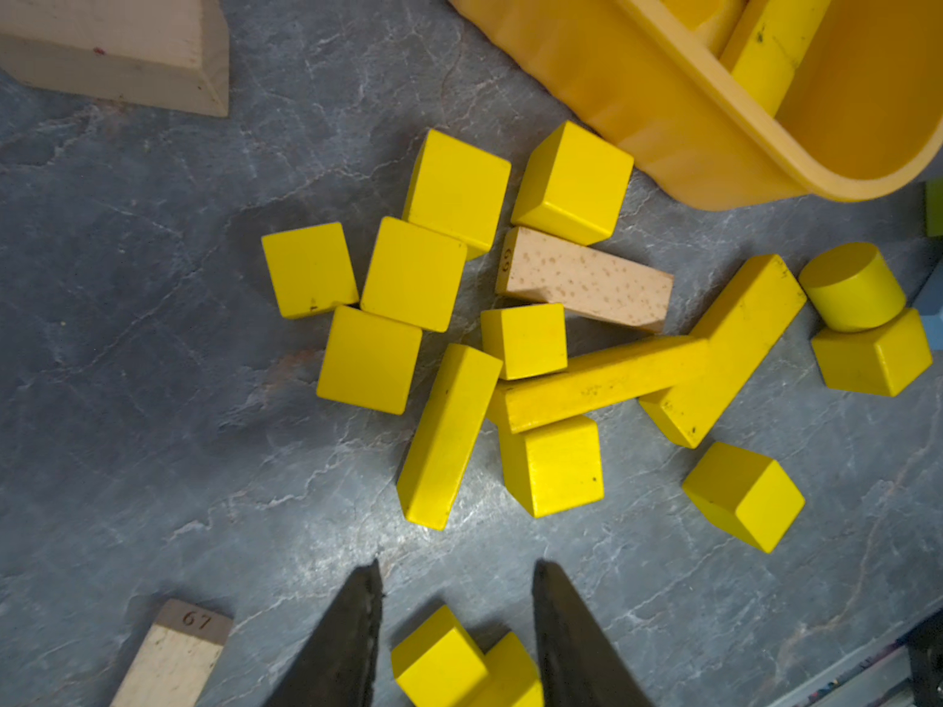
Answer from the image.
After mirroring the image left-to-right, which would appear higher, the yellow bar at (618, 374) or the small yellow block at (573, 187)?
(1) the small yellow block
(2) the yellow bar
1
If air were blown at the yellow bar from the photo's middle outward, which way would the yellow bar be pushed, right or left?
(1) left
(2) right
2
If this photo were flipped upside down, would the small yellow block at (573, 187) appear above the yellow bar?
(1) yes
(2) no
2
